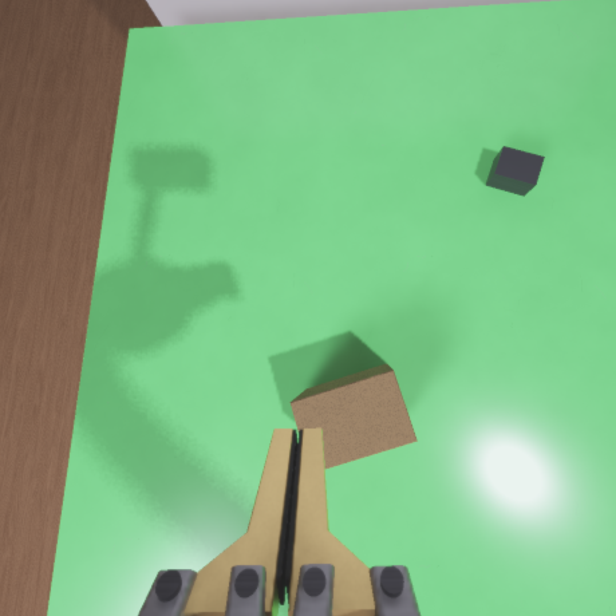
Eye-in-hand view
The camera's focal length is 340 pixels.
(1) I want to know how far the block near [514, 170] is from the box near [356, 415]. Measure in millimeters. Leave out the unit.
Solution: 262
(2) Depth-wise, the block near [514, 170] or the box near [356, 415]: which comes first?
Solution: box
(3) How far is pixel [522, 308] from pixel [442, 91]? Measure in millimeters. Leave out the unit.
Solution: 241
